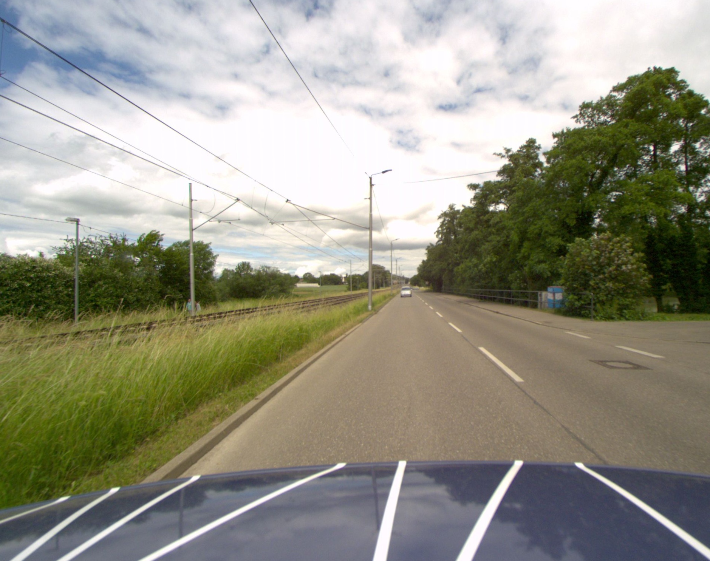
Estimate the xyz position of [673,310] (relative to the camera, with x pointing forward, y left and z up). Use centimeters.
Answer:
(2345, -2500, -232)

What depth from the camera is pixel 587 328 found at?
11.9 meters

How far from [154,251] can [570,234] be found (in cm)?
3203

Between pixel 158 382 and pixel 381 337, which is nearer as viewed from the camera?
pixel 158 382

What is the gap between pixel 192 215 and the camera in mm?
24048

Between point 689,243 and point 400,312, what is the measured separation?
21512mm

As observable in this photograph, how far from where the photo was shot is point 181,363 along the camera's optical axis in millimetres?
4798

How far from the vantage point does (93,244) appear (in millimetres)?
27804

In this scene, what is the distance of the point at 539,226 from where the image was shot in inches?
808

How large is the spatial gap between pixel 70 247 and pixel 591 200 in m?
34.4

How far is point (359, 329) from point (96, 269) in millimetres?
21463

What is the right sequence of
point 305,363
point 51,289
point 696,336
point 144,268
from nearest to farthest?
1. point 305,363
2. point 696,336
3. point 51,289
4. point 144,268

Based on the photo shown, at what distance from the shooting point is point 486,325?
1342 cm

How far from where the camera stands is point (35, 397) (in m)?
3.76

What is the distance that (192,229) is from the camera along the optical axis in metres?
24.0

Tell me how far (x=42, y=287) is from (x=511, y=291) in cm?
2949

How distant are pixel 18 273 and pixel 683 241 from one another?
136ft

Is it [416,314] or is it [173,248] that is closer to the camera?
[416,314]

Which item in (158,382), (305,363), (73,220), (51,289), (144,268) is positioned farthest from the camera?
(144,268)

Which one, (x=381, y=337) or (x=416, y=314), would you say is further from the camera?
(x=416, y=314)

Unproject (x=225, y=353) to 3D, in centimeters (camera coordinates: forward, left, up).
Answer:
(562, 191, -113)

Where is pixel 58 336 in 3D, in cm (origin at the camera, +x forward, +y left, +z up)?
(1587, 1179, -232)

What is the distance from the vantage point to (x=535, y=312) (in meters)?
18.5
